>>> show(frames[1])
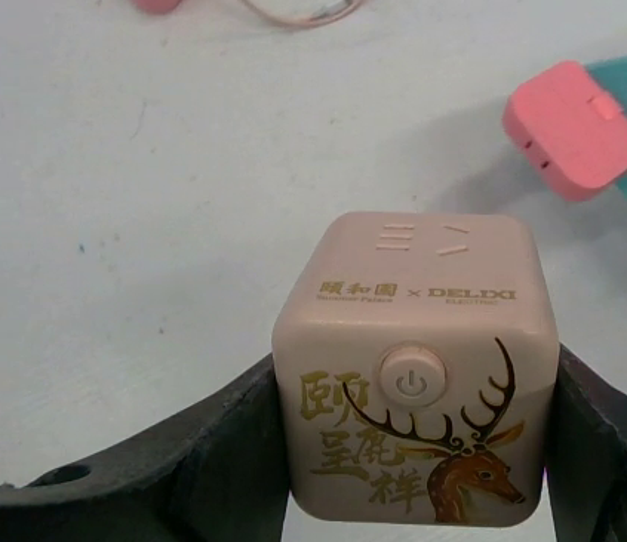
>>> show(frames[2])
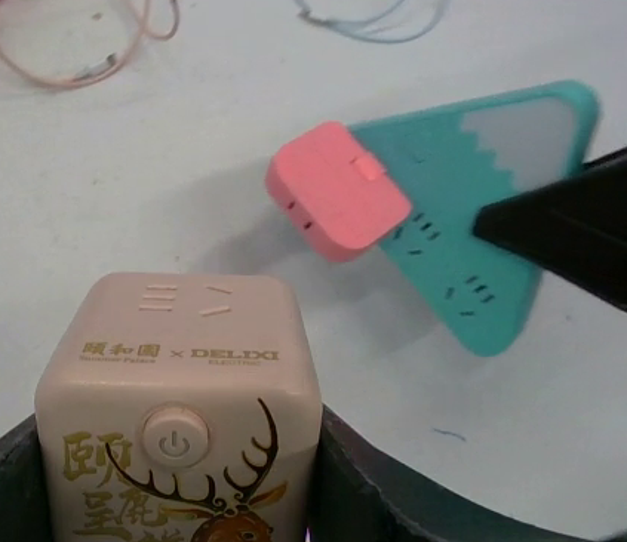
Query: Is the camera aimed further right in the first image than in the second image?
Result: No
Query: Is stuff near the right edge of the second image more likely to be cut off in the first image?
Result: Yes
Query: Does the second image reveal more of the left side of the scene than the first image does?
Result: No
